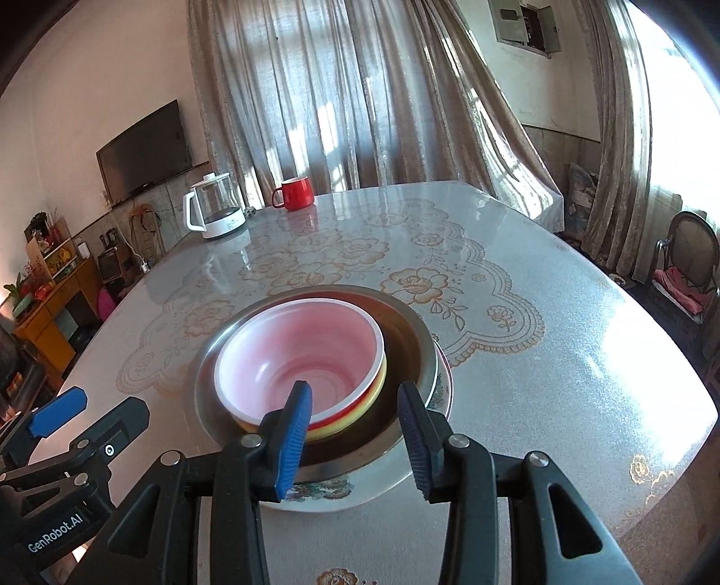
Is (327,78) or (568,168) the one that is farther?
(568,168)

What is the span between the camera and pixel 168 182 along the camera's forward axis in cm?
166.7

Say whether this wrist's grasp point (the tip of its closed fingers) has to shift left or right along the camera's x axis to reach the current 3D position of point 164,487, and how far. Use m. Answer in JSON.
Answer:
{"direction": "left", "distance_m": 0.053}

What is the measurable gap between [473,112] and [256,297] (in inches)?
69.37

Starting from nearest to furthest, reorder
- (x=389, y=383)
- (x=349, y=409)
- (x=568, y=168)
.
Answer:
(x=349, y=409)
(x=389, y=383)
(x=568, y=168)

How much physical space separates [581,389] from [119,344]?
0.647 m

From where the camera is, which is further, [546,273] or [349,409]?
[546,273]

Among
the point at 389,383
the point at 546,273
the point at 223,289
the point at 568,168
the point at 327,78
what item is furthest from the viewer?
the point at 568,168

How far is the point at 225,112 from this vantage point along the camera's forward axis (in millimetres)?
1367

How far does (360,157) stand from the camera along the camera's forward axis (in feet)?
5.512

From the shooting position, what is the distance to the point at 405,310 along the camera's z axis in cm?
20.7

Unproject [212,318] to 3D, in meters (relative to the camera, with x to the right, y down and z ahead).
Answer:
(-0.207, 0.007, 0.367)

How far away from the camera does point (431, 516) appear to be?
5.58 inches

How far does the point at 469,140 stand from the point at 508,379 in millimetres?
1743

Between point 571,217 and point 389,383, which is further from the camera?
point 571,217

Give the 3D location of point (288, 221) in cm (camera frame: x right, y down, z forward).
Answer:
(-16.7, -23.7, 66.8)

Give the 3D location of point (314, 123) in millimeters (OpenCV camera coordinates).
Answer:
(-261, -1257, 1493)

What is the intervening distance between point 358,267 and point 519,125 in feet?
6.037

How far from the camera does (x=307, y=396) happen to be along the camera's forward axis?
4.42 inches

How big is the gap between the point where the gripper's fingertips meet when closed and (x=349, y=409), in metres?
0.023

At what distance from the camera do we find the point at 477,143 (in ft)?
4.474

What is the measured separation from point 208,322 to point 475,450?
0.383m

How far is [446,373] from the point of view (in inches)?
7.38

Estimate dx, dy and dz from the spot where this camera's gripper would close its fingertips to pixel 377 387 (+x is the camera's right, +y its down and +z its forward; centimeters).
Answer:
(1.3, 0.7, 2.9)

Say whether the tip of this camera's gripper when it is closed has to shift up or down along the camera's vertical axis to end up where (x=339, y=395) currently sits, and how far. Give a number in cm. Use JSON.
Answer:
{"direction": "down", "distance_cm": 2.6}

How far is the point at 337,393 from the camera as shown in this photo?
0.207 m

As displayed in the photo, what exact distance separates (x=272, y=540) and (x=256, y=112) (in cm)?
205.9
